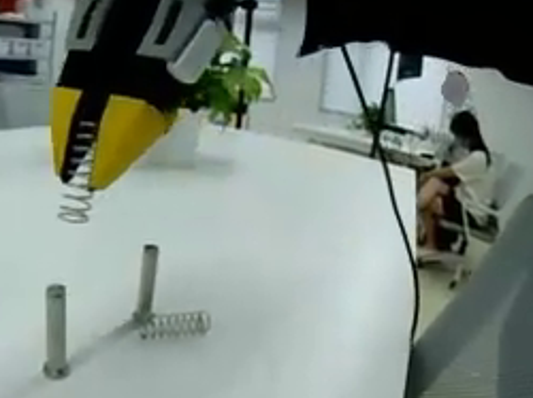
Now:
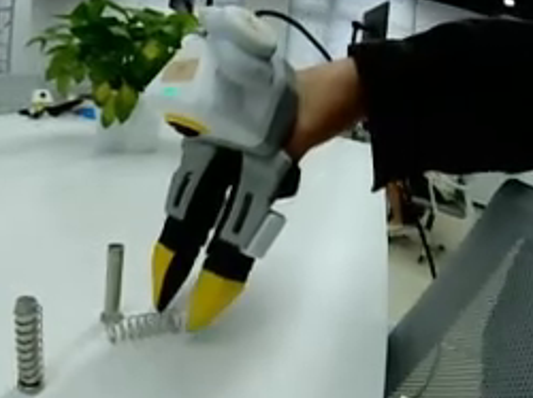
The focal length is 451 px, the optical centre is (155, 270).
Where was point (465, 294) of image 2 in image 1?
[485, 306]
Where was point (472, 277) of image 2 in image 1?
[491, 288]
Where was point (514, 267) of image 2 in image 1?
out of view
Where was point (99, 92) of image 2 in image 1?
hidden
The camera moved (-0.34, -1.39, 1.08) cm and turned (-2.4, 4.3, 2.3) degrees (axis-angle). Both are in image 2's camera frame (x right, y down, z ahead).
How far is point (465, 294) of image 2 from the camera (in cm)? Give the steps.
Same point in image 1: (485, 306)
Lens distortion: too large to triangulate
Depth ≈ 26.8 cm
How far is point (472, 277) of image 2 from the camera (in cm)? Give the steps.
Same point in image 1: (491, 288)
Lens distortion: too large to triangulate
Depth ≈ 27.0 cm
